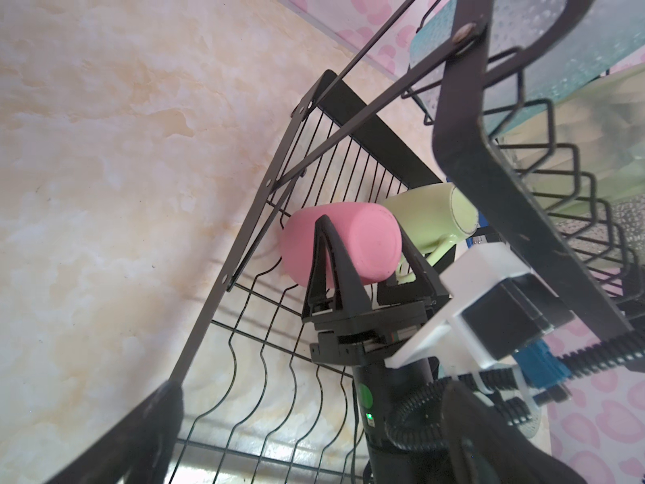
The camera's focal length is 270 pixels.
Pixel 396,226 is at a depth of 9.1 inches.
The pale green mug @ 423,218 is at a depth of 12.7 inches.
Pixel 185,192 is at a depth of 10.6 inches.
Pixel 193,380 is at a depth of 9.8 inches.
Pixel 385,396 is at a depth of 7.1 inches.
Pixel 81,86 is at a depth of 9.1 inches.
